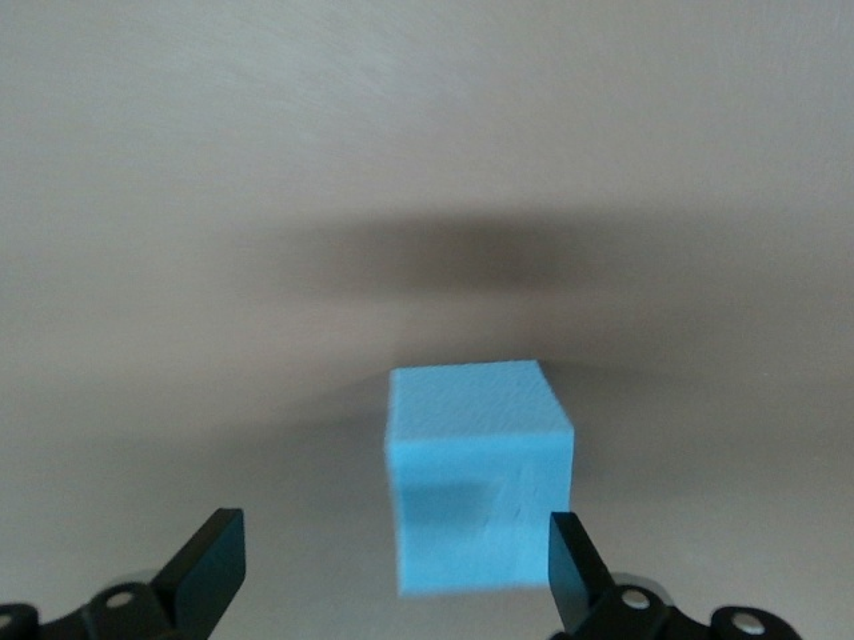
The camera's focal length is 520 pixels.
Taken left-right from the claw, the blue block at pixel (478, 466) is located 0.024 m to the right.
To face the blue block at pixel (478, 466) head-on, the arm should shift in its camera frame up.
